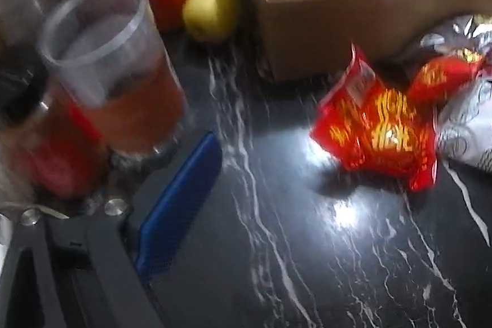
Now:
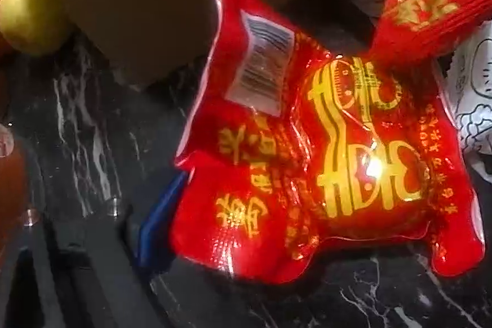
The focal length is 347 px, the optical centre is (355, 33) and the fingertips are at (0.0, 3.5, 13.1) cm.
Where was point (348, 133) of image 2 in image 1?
[389, 120]
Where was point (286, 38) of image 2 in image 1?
[372, 75]
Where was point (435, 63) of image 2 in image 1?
[435, 106]
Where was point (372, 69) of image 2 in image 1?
[405, 98]
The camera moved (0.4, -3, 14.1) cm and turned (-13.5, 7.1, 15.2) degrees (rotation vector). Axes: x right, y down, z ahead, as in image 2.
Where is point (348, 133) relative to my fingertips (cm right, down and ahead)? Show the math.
Match in image 1: (389, 120)
Lens distortion: small
With the camera's turn undone = (389, 120) rotated by (13.5, -7.1, -15.2) degrees = (356, 31)
Shift in y = 31 − 133 = -102 px
Pixels from centre = 31 − 33 = -2 px
Depth = (focal length × move down − pixels from centre × move ahead) / shift = (347 × (-3) − (-2) × 14.1) / (-102) = (-1041 − (-28.2)) / (-102) = -1012.8 / (-102) = 9.9 cm
Right of the camera = (x − centre x) × depth / focal length = (348 − 355) × 9.9 / 347 = -0.2 cm
Down from the camera = (y − centre y) × depth / focal length = (133 − 33) × 9.9 / 347 = 2.9 cm
From the fingertips = (right, down, depth) − fingertips = (-0.2, 2.9, 9.9) − (0.0, 3.5, 13.1) = (-0.2, -0.6, -3.2) cm
Would closing now pinch that exact spot? maybe
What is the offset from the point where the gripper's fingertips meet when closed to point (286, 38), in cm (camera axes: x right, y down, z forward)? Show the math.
Match in image 1: (372, 75)
Lens distortion: small
With the camera's turn undone = (372, 75) rotated by (13.5, -7.1, -15.2) degrees = (329, -7)
Shift in y = -7 − 38 = -45 px
Pixels from centre = -7 − 33 = -40 px
Depth = (focal length × move down − pixels from centre × move ahead) / shift = (347 × (-3) − (-40) × 14.1) / (-45) = (-1041 − (-564)) / (-45) = -477 / (-45) = 10.6 cm
Right of the camera = (x − centre x) × depth / focal length = (286 − 355) × 10.6 / 347 = -2.1 cm
Down from the camera = (y − centre y) × depth / focal length = (38 − 33) × 10.6 / 347 = 0.2 cm
From the fingertips = (right, down, depth) − fingertips = (-2.1, 0.2, 10.6) − (0.0, 3.5, 13.1) = (-2.1, -3.3, -2.5) cm
Would closing now pinch that exact spot? no
